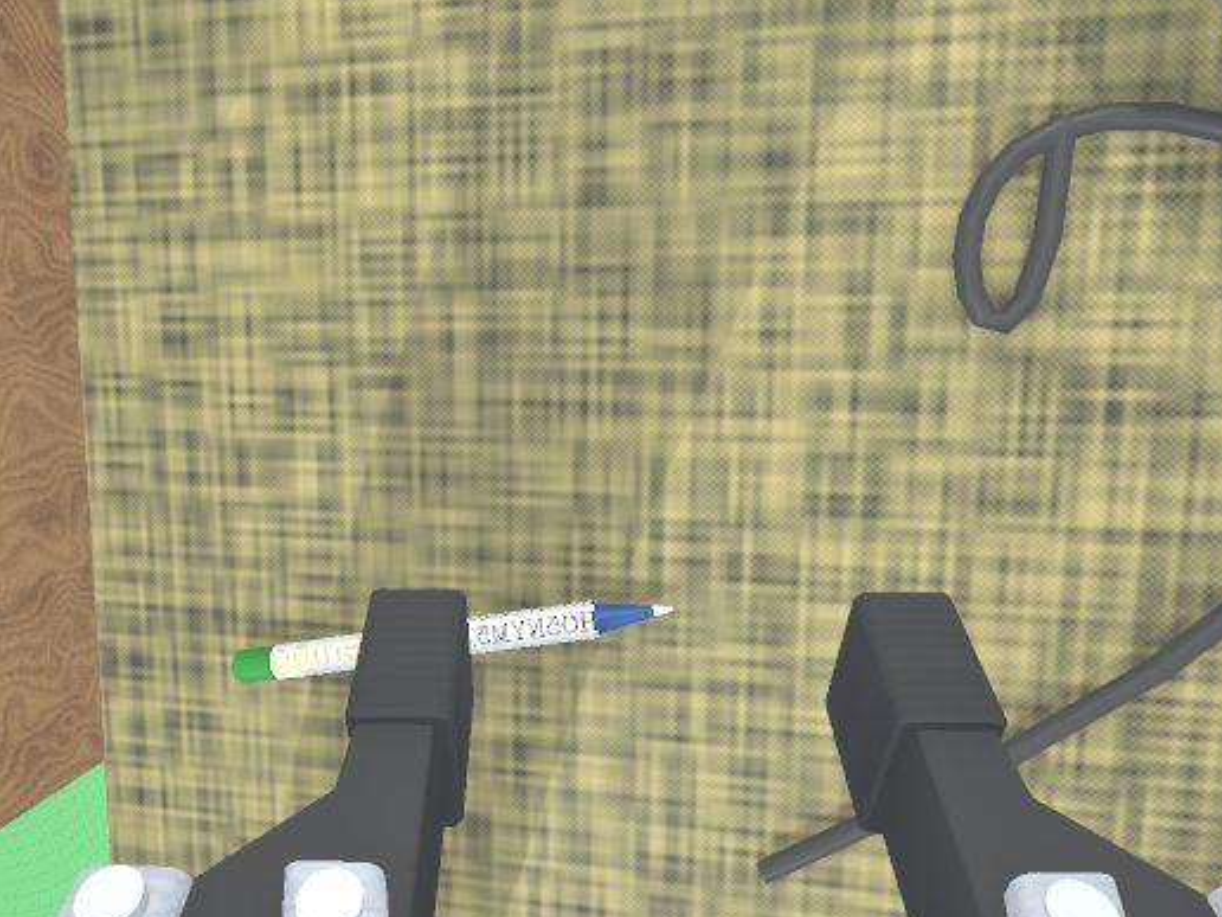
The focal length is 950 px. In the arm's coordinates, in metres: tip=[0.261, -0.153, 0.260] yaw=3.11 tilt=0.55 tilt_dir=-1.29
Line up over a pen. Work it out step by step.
Pen: pixel (481, 638)
Going straight down, the gripper lands at: (707, 457)
Error right in the picture ≈ -0.060 m
Error up in the picture ≈ -0.052 m
Picture right, in the arm's axes = (cos(yaw), sin(yaw)) = (cos(3.11), sin(3.11)) = (-1.000, 0.032)
Picture up, in the arm's axes = (-sin(yaw), cos(yaw)) = (-0.032, -1.000)
Move = error right × picture right + error up × picture up = -0.060 × (-1.000, 0.032) + (-0.052) × (-0.032, -1.000) = (0.062, 0.050) m
Target = tip + move = (0.261, -0.153) + (0.062, 0.050) = (0.323, -0.103) m
Length of the move = √(0.062² + 0.050²) = 0.080 m
Already lined up (within 0.02 m)? 0.080 ≥ 0.02, so no
